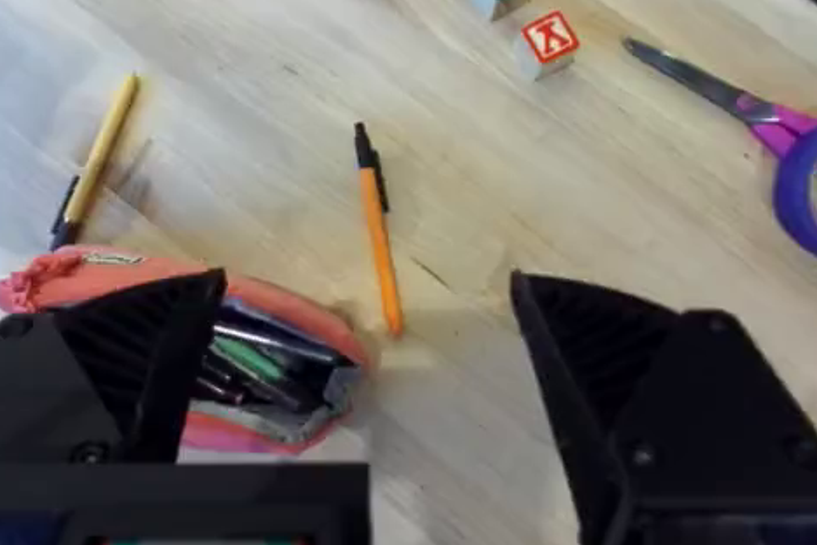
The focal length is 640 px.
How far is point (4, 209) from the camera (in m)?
0.45
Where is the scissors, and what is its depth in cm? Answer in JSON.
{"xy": [777, 124], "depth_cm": 42.2}
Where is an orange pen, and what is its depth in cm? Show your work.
Pixel: (375, 199)
Edge pixels: (364, 127), (394, 335)
Size in pixels = √((394 − 364)² + (335 − 127)²) = 210 px
Physical size ≈ 14.4 cm
Distance = focal length × physical size ÷ size in pixels = 640 × 14.4 ÷ 210 = 43.9 cm
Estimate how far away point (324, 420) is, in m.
0.37
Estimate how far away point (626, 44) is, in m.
0.45
